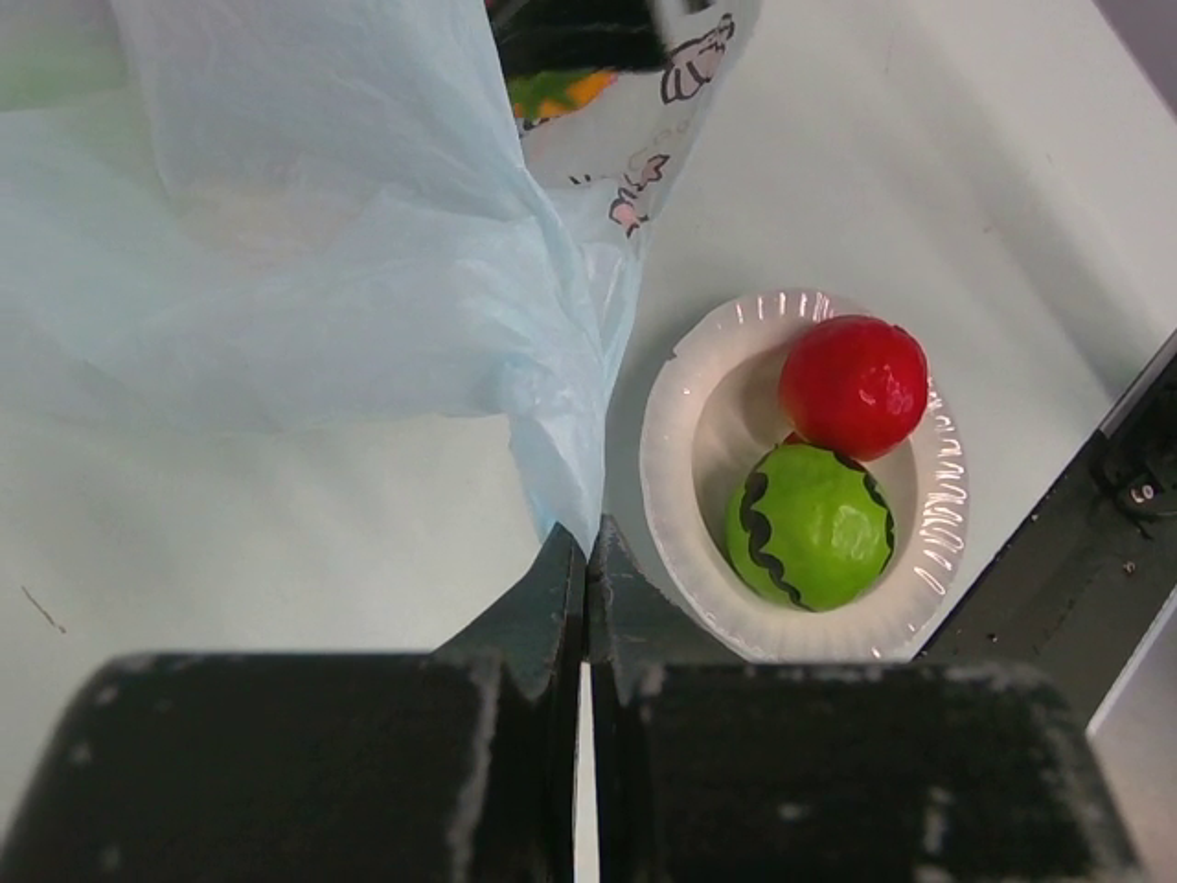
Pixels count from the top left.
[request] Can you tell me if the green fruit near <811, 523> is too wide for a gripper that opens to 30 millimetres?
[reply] yes
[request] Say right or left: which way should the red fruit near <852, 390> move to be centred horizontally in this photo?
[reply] left
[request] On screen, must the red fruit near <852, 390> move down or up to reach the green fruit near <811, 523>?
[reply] down
